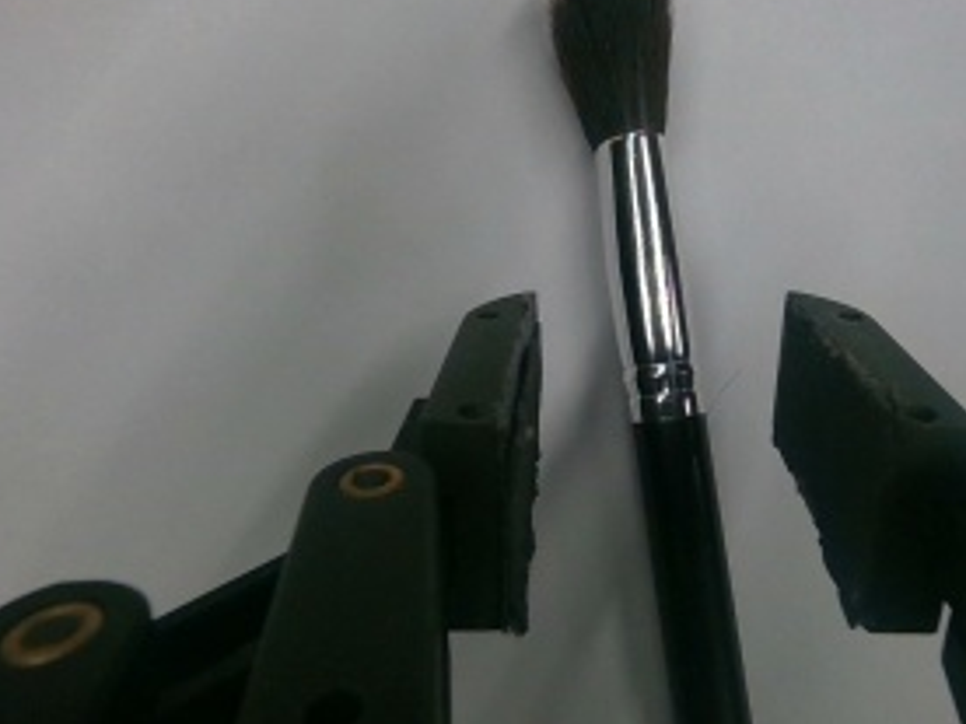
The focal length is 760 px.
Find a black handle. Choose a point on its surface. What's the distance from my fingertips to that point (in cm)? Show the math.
Where the fingertips would meet: pixel (663, 351), depth ≈ 11.2 cm
Black handle: pixel (684, 529), depth ≈ 11.7 cm
Forward = object depth − fingertip depth = 11.7 − 11.2 = 0.5 cm
Right of the fingertips ≈ 0.4 cm
Down from the fingertips ≈ 2.8 cm
Distance = √(forward² + right² + down²) = √(0.5² + 0.4² + 2.8²) = 2.9 cm
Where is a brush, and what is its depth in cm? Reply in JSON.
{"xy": [614, 1], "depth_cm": 12.4}
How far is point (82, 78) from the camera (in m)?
0.133
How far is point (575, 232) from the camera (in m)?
0.133
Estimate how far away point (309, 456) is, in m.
0.126
